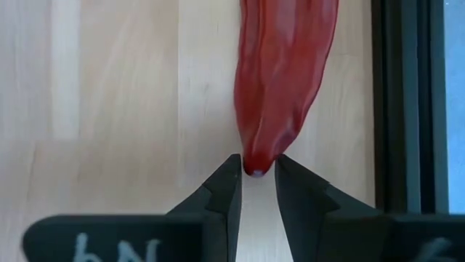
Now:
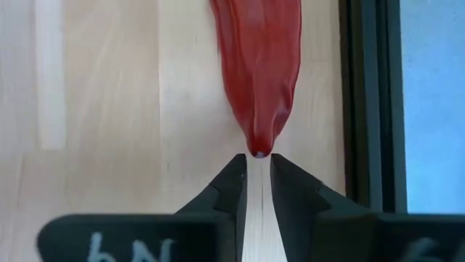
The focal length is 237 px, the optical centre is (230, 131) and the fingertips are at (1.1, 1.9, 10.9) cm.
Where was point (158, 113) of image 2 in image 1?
[176, 105]
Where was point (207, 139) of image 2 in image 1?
[227, 133]
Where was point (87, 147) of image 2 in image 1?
[100, 140]
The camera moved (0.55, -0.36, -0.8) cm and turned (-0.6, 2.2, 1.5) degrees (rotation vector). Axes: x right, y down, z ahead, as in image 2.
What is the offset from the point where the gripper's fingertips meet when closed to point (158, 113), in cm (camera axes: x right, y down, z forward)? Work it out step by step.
Same point in image 1: (176, 105)
Lens distortion: small
Corrected for the turn = (176, 105) rotated by (0.6, -2.2, -1.5) degrees = (166, 104)
Shift in y = 104 - 113 = -9 px, too small to triangulate
Depth ≈ 12.0 cm
Right of the camera = (x - centre x) * depth / focal length = (158 - 230) * 12.0 / 237 = -3.6 cm
Down from the camera = (y - centre y) * depth / focal length = (113 - 131) * 12.0 / 237 = -0.9 cm
Offset = (right, down, depth) - fingertips = (-3.6, -0.9, 12.0) - (1.1, 1.9, 10.9) = (-4.7, -2.8, 1.1) cm
Between the fingers? no
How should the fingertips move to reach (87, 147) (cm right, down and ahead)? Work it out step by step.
Same point in image 1: (100, 140)
Lens distortion: small
Corrected for the turn = (100, 140) rotated by (0.6, -2.2, -1.5) degrees = (88, 141)
Shift in y = 141 - 147 = -6 px, too small to triangulate
Depth ≈ 11.6 cm
Right of the camera = (x - centre x) * depth / focal length = (87 - 230) * 11.6 / 237 = -7.0 cm
Down from the camera = (y - centre y) * depth / focal length = (147 - 131) * 11.6 / 237 = 0.8 cm
Offset = (right, down, depth) - fingertips = (-7.0, 0.8, 11.6) - (1.1, 1.9, 10.9) = (-8.1, -1.1, 0.7) cm
Between the fingers? no
